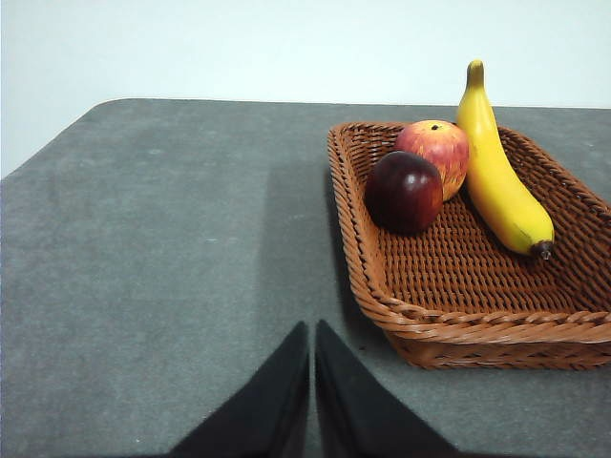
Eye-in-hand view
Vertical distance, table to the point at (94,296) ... 0.0 cm.
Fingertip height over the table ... 11.5 cm.
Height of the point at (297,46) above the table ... 8.4 cm.
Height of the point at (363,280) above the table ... 6.1 cm.
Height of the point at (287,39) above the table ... 9.4 cm.
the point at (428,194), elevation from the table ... 5.2 cm.
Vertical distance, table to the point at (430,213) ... 3.5 cm.
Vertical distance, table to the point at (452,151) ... 6.6 cm.
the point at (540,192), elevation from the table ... 4.3 cm.
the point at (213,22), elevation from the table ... 11.2 cm.
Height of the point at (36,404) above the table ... 0.0 cm.
